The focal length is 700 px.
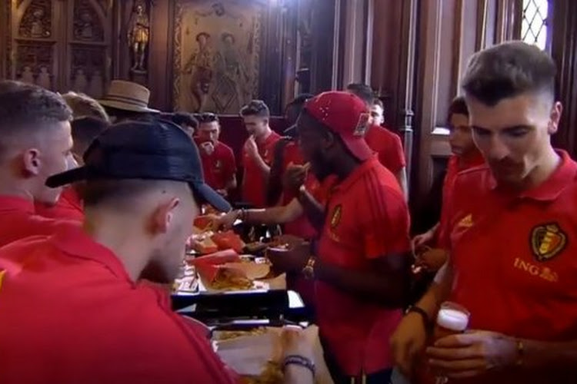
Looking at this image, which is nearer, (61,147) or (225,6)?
(61,147)

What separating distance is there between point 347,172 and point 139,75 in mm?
8380

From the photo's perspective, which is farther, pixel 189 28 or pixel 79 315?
pixel 189 28

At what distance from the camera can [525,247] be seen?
5.00 feet

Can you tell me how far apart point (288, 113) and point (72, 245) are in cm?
425

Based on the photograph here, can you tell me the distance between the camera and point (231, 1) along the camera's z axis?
10320 mm

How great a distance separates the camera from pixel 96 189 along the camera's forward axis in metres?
1.20

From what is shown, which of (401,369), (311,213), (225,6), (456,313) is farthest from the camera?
(225,6)

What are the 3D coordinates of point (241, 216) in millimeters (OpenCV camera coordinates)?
(-281, 144, 4172)

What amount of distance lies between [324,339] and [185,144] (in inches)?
48.5

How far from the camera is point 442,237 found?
193 centimetres

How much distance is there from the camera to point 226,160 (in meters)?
6.43

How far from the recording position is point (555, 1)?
254cm

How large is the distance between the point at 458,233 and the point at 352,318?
27.2 inches

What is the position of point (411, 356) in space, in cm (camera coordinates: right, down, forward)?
(30, 40, 171)

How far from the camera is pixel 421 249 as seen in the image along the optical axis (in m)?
3.04

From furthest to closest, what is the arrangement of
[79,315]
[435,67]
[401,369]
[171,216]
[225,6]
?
[225,6]
[435,67]
[401,369]
[171,216]
[79,315]

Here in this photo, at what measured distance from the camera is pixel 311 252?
2.59 meters

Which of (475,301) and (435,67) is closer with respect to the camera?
(475,301)

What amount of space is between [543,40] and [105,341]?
3.46 meters

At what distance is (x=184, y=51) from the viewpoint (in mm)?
10336

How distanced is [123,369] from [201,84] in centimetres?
964

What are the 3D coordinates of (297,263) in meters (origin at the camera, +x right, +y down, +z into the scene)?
(0.03, 0.27, 2.62)
